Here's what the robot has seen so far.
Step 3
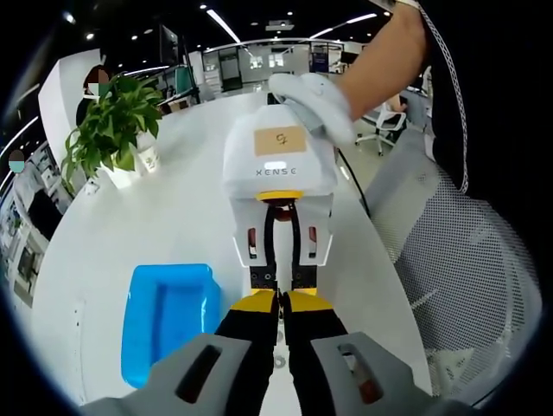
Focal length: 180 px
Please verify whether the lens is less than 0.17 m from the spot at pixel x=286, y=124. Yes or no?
yes
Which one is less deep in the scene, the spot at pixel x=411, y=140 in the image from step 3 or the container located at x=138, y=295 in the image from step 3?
the container located at x=138, y=295 in the image from step 3
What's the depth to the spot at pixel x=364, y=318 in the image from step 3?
0.175 m
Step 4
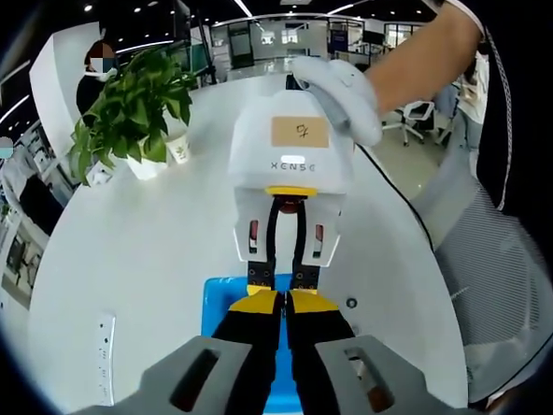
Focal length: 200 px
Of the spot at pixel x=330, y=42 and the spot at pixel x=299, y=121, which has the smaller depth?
the spot at pixel x=299, y=121
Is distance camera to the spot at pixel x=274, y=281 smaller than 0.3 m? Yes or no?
yes
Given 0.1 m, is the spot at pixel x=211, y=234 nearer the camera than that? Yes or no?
no
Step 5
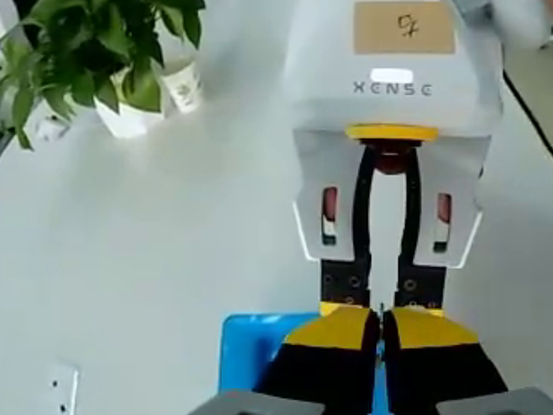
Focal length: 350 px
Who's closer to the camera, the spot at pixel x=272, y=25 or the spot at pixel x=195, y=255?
the spot at pixel x=195, y=255
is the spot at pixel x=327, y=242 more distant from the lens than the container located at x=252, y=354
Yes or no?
no
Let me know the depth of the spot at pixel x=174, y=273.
0.383 m
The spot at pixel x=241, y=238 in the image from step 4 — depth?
0.158 m
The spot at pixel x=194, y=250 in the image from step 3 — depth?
0.263 m
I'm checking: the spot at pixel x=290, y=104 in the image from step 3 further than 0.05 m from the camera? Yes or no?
yes
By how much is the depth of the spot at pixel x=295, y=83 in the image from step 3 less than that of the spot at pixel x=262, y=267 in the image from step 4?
0.072 m
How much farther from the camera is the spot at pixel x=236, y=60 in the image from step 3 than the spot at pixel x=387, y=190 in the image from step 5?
3.539 m
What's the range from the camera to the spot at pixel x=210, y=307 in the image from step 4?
0.211 m
